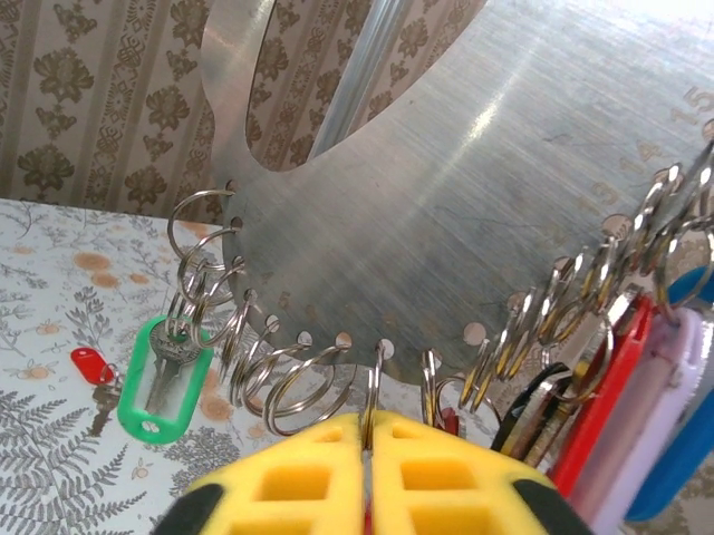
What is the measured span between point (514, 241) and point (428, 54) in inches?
31.47

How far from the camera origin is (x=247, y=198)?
4.08 inches

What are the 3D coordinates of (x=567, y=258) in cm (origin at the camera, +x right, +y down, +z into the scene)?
(3.4, -0.2, 7.1)

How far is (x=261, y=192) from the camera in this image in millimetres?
102

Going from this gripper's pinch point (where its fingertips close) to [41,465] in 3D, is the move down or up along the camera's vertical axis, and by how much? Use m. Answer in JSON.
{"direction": "down", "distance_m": 0.099}

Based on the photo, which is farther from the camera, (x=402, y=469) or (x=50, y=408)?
(x=50, y=408)

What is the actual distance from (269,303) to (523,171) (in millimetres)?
60

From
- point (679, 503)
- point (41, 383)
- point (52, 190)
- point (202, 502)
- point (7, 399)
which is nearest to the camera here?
point (202, 502)

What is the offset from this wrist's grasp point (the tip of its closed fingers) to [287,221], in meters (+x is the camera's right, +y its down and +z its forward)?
(-0.018, -0.046, 0.005)

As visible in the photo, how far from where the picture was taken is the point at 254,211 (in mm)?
102

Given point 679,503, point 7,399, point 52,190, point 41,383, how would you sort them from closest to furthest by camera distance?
point 7,399, point 41,383, point 679,503, point 52,190

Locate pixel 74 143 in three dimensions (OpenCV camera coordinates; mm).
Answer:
(-423, -184, 638)

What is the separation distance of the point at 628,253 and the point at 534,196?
17 mm

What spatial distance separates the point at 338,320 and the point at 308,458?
0.095ft

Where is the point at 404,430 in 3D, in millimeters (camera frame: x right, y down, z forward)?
(8, 30, 81)

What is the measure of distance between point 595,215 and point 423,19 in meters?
0.85

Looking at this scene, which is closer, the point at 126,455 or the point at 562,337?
the point at 562,337

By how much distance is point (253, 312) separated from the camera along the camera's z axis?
0.334ft

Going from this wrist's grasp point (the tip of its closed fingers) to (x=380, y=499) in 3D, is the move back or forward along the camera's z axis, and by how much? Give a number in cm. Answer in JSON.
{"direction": "back", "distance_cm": 3.4}

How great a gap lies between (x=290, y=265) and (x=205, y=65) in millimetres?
59

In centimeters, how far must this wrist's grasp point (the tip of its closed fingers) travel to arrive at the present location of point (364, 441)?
1.6

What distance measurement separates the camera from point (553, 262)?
7.2 cm

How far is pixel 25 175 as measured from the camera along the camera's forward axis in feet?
2.04

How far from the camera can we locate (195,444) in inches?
14.11

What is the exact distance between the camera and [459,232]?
0.08 metres

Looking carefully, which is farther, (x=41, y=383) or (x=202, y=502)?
(x=41, y=383)

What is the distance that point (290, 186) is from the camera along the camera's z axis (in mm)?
98
